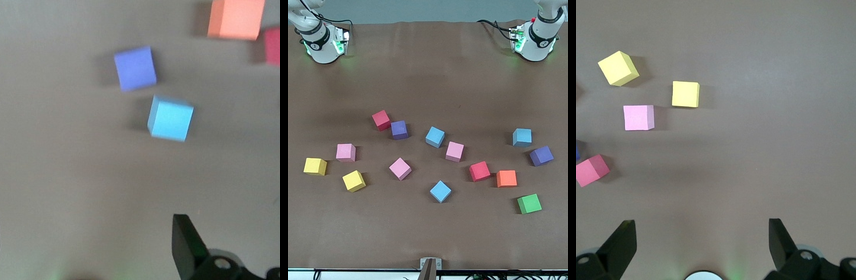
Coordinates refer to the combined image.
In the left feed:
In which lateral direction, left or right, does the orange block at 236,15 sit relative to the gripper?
Right
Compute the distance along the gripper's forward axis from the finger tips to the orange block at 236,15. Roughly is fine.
Approximately 32 centimeters
